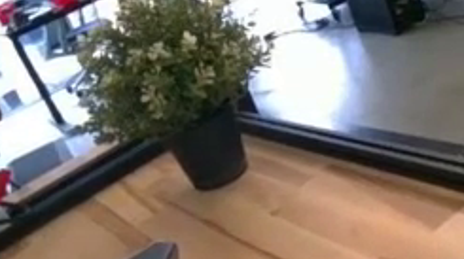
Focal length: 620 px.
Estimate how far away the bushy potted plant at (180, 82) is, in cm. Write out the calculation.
Physical span ≈ 15.5 cm
Edge pixels: (80, 63), (242, 95)
Apparent span = sqrt((242 - 80)^2 + (95 - 63)^2) = 165 px
Distance = focal length * physical span / apparent span = 620 * 15.5 / 165 = 58.2 cm
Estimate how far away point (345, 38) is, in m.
3.303
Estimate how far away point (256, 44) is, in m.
0.594
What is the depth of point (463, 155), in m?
0.523
